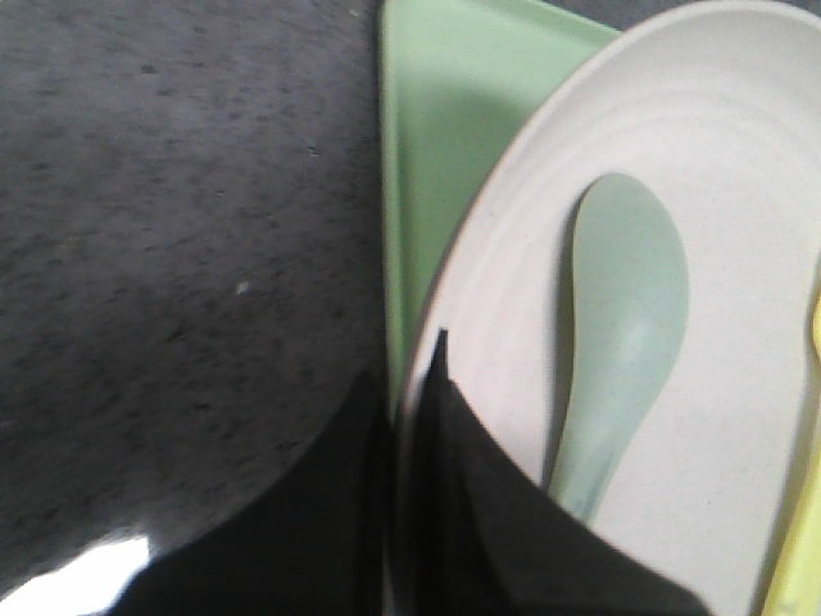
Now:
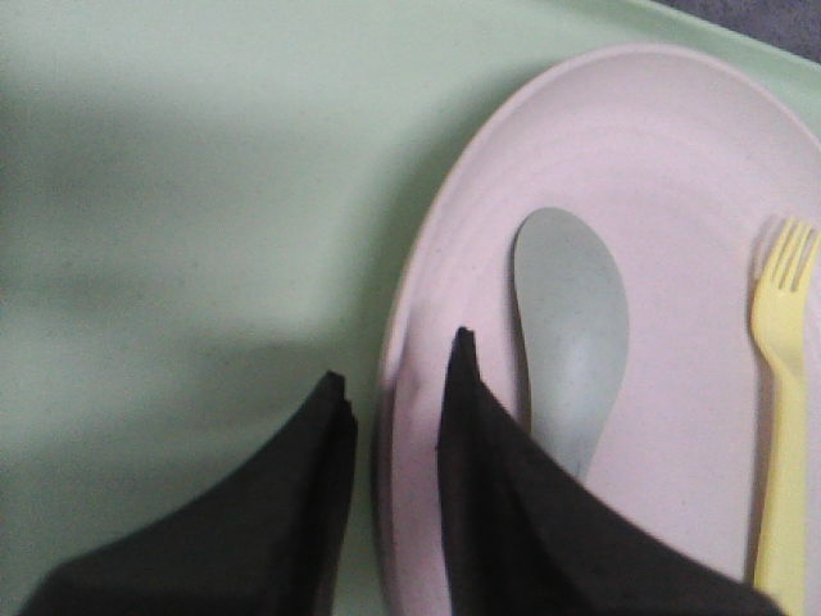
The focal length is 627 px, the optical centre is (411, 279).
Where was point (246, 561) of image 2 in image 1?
on the gripper
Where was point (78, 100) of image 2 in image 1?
[412, 112]
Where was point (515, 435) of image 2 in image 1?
on the gripper
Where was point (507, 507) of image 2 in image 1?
on the gripper
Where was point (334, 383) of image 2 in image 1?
on the gripper
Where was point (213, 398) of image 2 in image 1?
hidden
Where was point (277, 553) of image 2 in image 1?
on the gripper
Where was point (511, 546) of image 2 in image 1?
on the gripper
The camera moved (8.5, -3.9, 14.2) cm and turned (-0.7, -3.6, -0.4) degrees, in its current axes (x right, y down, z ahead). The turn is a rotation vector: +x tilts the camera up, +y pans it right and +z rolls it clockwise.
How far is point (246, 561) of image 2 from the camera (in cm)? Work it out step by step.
In image 1: it moves with the camera, so can't triangulate
Depth ≈ 6.1 cm
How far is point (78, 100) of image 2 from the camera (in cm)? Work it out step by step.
In image 1: (412, 112)
Lens distortion: small
With the camera's turn undone = (412, 112) rotated by (0.7, 3.6, 0.4) degrees = (453, 104)
Disparity in x = 453 - 78 = 375 px
Pixels from centre = 453 - 411 = 42 px
Depth = (focal length × move right - pixels from centre × move ahead) / disparity = (627 × 8.5 - 42 × 14.2) / 375 = (5329.5 - 596.4) / 375 = 4733.1 / 375 = 12.6 cm
